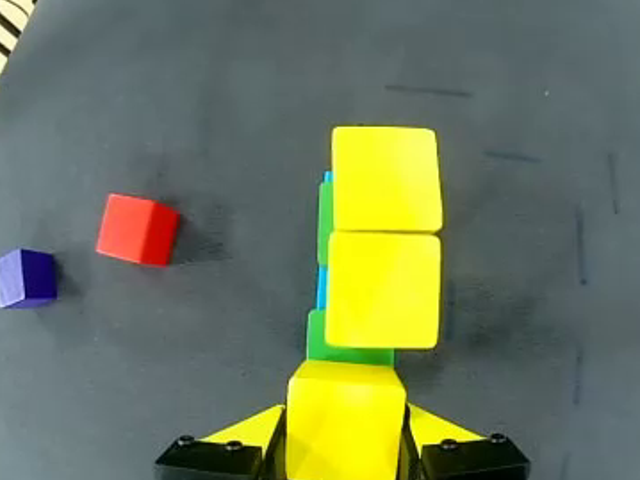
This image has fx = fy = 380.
Q1. Which way would a fan aimed from the end yellow cube at (385, 275) at the red cube at (139, 227) push the air, left or right as seen by the camera?
A1. Left

Q2. If a marble started at the red cube at (139, 227) and rolled straight toward the left edge of the photo, would it cross the photo's centre line?
A2. No

Q3. Using a depth slice that isolates whichever of the red cube at (139, 227) and the end yellow cube at (385, 275) is nearer, would the slice contain the end yellow cube at (385, 275)?
A3. Yes

Q4. Relative to the red cube at (139, 227), does the end yellow cube at (385, 275) belong to the background or the foreground of the shot?
A4. The foreground

